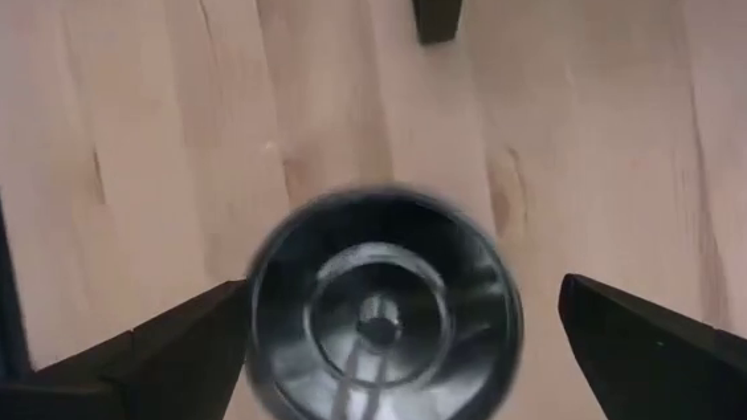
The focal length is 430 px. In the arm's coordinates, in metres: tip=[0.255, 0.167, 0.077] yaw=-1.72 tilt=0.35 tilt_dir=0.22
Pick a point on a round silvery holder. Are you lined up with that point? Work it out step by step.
Round silvery holder: at (387, 330)
Where the gripper would land: (413, 283)
Offset right in the picture ≈ -0.007 m
Offset up in the picture ≈ -0.013 m
Picture right, in the arm's axes = (cos(yaw), sin(yaw)) = (cos(-1.72), sin(-1.72)) = (-0.149, -0.989)
Picture up, in the arm's axes = (-sin(yaw), cos(yaw)) = (0.989, -0.149)
Move = offset right × picture right + offset up × picture up = -0.007 × (-0.149, -0.989) + (-0.013) × (0.989, -0.149) = (-0.012, 0.009) m
New position = tip + move = (0.255, 0.167) + (-0.012, 0.009) = (0.243, 0.176) m
Length of the move = √((-0.012)² + 0.009²) = 0.015 m
Lined up (within 0.02 m)? 0.015 < 0.02, so yes
